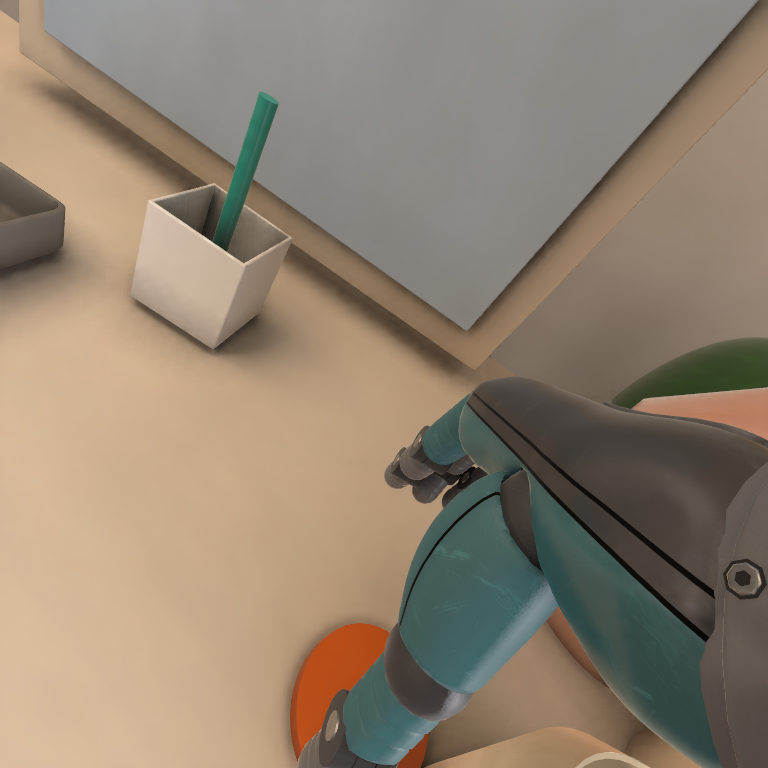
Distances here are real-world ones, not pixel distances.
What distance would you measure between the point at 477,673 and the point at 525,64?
373mm

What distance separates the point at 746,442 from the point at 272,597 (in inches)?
9.10

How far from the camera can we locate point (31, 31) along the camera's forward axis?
396 millimetres

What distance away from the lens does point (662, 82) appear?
0.289 metres

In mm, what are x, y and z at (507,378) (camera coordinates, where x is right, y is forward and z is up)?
(39, 132, 2)

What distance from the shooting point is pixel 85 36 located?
371 millimetres

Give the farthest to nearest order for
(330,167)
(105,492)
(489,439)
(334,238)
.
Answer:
1. (334,238)
2. (330,167)
3. (105,492)
4. (489,439)

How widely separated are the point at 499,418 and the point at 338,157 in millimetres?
344

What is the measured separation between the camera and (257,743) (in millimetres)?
188

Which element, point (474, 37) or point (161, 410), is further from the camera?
point (474, 37)

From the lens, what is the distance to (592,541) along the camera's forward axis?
0.061 m

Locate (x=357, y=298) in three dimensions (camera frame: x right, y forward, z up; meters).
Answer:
(-0.031, 0.491, 0.101)

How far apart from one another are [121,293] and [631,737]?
0.487m

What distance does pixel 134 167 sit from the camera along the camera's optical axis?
16.89 inches

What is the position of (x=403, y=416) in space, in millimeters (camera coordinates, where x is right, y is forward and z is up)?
(18, 393, -31)

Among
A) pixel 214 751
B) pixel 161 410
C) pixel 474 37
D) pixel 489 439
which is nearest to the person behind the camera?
pixel 489 439

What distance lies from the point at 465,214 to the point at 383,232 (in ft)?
0.255

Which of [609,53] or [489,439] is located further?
[609,53]

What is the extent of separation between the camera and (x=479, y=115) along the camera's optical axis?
0.327 meters

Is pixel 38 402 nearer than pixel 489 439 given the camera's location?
No

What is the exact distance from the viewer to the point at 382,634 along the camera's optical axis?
0.789 feet

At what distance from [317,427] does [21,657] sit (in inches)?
7.90

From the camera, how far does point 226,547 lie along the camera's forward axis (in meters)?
0.235
